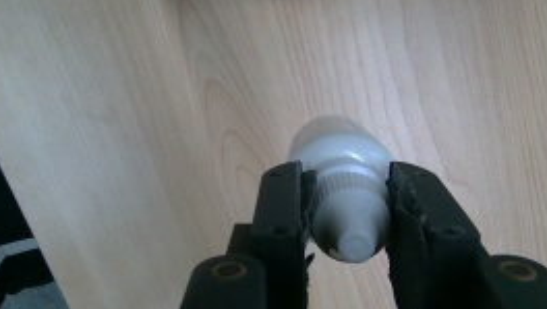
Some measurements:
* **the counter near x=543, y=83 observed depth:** 25.4 cm
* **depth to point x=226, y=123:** 25.7 cm
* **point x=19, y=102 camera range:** 25.4 cm
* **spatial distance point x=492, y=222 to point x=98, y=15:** 25.6 cm
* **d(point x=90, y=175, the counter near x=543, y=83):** 26.7 cm
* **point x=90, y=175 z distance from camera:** 26.2 cm
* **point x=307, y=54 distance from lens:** 25.0 cm
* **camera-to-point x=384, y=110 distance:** 25.6 cm
